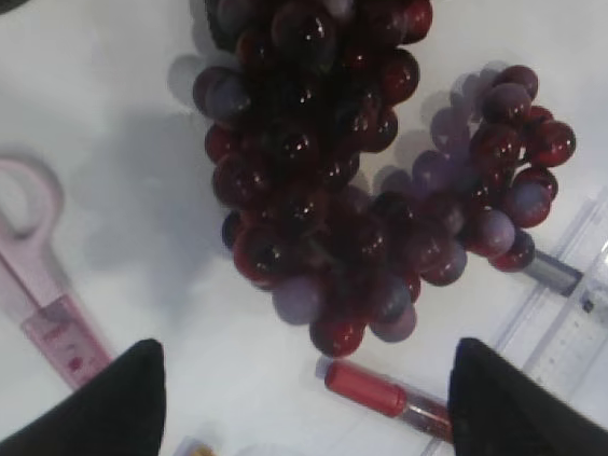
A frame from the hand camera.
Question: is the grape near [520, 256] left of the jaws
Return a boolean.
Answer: False

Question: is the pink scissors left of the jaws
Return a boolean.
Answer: True

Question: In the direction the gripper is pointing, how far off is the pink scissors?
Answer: Approximately 65 mm.

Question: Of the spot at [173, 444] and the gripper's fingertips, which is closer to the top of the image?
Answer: The gripper's fingertips.

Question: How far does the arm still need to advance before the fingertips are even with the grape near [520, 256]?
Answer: Approximately 93 mm.

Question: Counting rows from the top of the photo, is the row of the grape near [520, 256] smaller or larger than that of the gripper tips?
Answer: Smaller.

